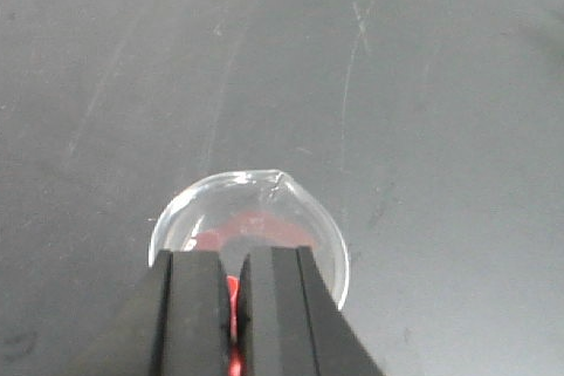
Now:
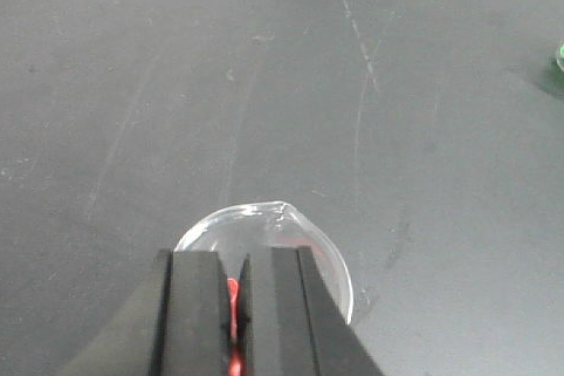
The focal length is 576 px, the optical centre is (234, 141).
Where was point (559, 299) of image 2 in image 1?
[543, 261]
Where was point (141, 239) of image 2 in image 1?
[120, 190]
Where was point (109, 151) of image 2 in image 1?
[90, 102]
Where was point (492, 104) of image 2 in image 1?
[484, 68]
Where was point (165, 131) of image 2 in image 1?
[149, 84]
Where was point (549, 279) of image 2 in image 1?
[534, 241]
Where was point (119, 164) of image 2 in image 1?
[100, 115]
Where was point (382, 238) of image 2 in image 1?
[366, 196]
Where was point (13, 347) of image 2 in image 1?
out of view
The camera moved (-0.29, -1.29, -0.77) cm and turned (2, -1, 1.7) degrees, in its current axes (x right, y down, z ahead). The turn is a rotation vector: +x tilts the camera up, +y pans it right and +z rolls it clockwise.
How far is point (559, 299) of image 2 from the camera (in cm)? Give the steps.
Same point in image 1: (543, 261)
Lens distortion: small
Corrected for the turn = (543, 261) rotated by (-2, 1, -1.7) degrees = (562, 274)
Disparity in y = 274 - 299 = -25 px
Pixels from centre = 274 - 141 = 133 px
Depth = (focal length * move down - pixels from centre * move ahead) / disparity = (576 * (-1.29) - 133 * (-0.77)) / (-25) = (-743.04 - (-102.41)) / (-25) = -640.63 / (-25) = 25.6 cm
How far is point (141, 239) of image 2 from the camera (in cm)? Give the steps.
Same point in image 1: (120, 190)
Lens distortion: small
Corrected for the turn = (120, 190) rotated by (-2, 1, -1.7) degrees = (132, 213)
Disparity in y = 213 - 239 = -26 px
Pixels from centre = 213 - 141 = 72 px
Depth = (focal length * move down - pixels from centre * move ahead) / disparity = (576 * (-1.29) - 72 * (-0.77)) / (-26) = (-743.04 - (-55.44)) / (-26) = -687.6 / (-26) = 26.4 cm
